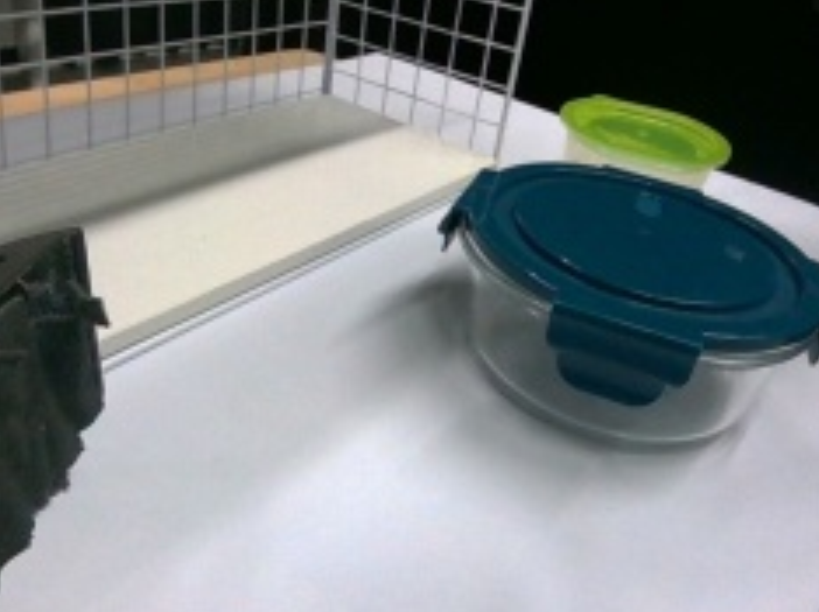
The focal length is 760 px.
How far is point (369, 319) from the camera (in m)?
0.35
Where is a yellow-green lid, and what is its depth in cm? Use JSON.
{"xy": [649, 138], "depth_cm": 47.0}
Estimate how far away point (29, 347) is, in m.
0.08
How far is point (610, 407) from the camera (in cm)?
29.5
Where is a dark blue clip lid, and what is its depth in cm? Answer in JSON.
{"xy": [642, 288], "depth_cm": 26.8}
